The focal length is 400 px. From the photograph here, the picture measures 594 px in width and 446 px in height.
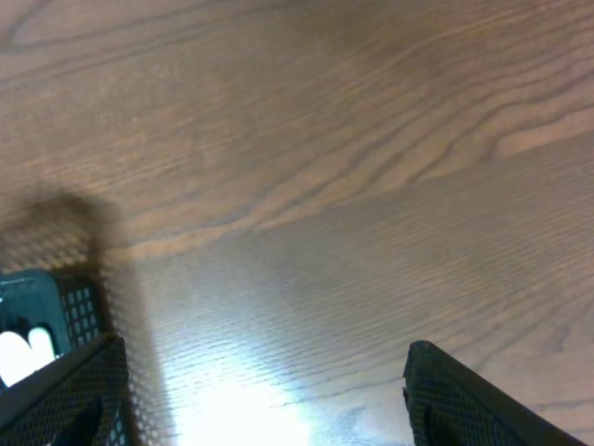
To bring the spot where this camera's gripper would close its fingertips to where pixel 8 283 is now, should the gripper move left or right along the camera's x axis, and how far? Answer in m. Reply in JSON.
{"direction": "left", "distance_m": 0.206}

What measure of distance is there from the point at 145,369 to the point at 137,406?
0.120 feet

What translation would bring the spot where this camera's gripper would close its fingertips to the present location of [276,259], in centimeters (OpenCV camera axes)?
(-1.1, -0.1, 27.6)

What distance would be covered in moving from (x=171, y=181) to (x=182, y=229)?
0.153ft

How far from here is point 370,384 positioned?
371 mm

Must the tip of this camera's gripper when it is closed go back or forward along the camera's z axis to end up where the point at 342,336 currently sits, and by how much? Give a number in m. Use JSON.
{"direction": "forward", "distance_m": 0.276}

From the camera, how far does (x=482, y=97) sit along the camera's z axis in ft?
1.224

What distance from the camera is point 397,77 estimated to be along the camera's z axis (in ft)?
1.221

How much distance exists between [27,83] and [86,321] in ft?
0.783

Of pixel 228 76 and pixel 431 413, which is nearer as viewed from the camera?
pixel 431 413

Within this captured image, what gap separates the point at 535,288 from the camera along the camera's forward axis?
37.3 cm

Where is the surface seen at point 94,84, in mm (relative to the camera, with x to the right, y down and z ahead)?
(-195, -133, 369)

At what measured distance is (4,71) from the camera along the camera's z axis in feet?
1.206

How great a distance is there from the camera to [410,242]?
1.219 feet

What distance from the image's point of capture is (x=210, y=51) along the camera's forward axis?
0.370 metres

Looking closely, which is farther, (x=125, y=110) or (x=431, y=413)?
(x=125, y=110)

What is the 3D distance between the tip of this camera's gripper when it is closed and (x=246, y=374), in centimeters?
29.7

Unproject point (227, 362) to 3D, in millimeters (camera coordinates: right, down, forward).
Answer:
(-65, 129, 369)

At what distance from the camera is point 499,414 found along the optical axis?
0.209 ft

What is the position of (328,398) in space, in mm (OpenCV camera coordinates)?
(28, 160, 370)

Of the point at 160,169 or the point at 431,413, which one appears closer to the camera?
the point at 431,413

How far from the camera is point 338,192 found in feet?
1.218

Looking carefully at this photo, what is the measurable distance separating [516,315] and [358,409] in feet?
0.538

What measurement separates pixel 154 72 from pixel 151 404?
1.032 feet

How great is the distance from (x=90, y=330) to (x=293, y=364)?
184 mm
